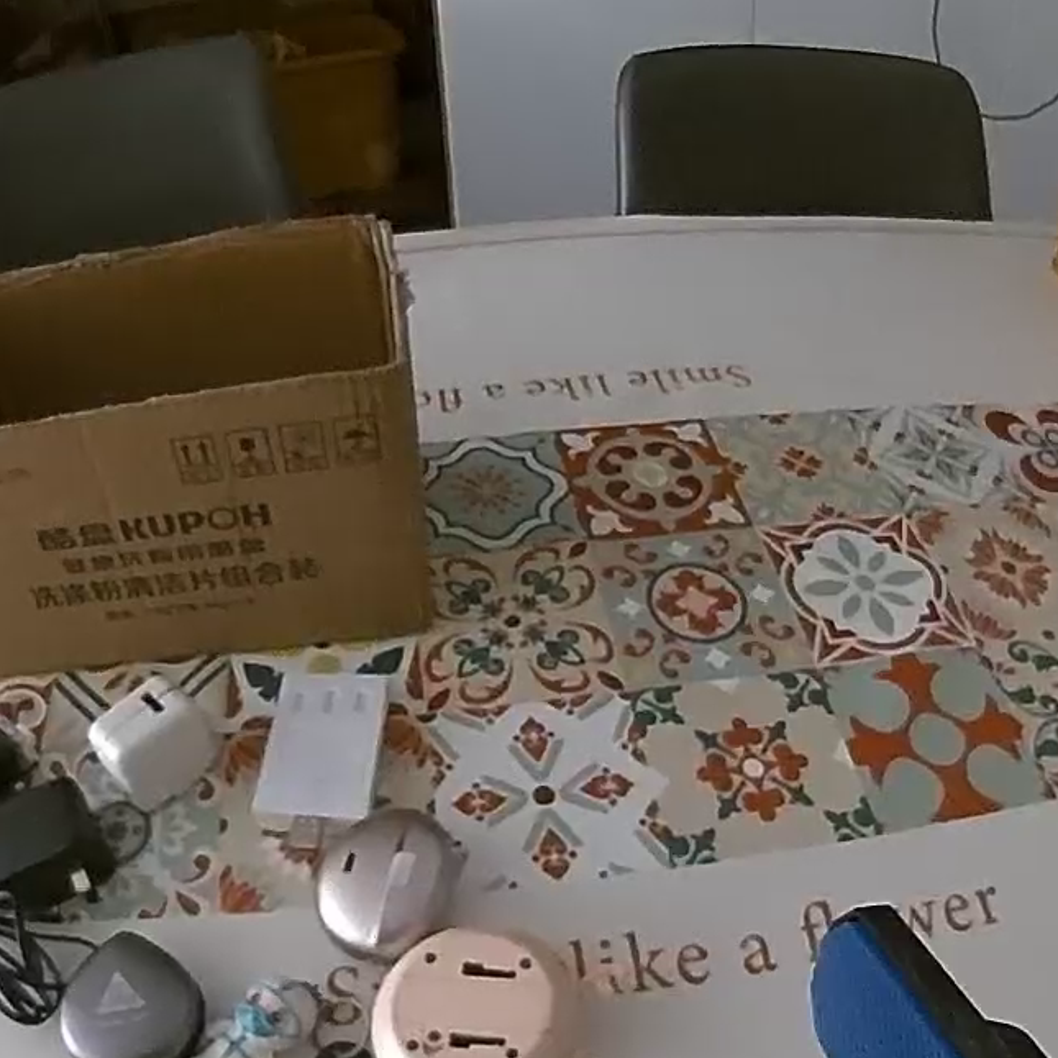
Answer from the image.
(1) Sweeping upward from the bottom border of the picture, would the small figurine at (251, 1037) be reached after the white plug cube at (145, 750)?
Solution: No
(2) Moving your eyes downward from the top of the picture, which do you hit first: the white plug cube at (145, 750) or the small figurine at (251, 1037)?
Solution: The white plug cube
